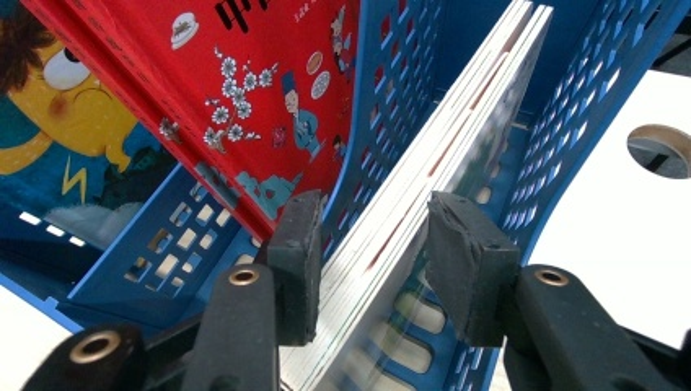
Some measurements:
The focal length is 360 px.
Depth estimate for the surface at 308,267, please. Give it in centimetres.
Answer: 7.5
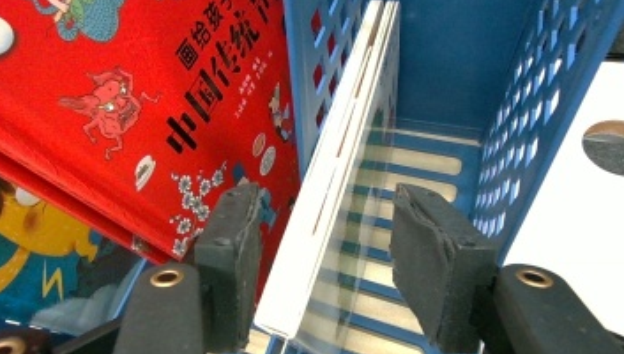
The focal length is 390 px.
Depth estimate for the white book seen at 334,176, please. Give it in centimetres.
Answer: 15.6
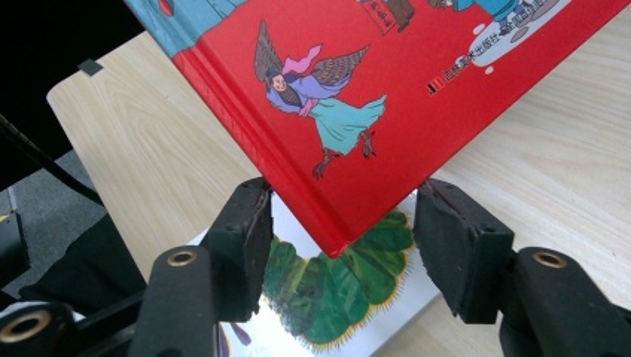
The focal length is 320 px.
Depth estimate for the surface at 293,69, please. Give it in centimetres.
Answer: 8.5
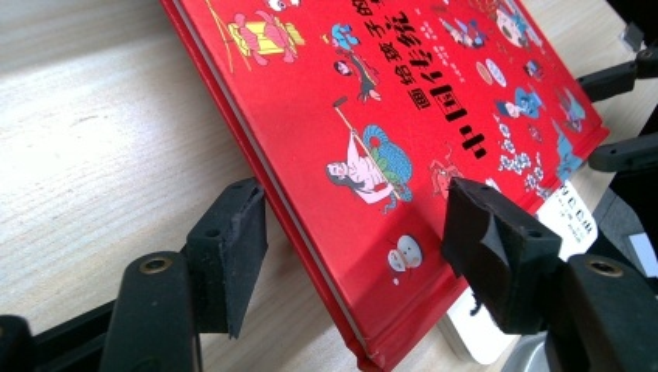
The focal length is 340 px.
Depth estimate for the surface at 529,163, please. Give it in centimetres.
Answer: 17.1
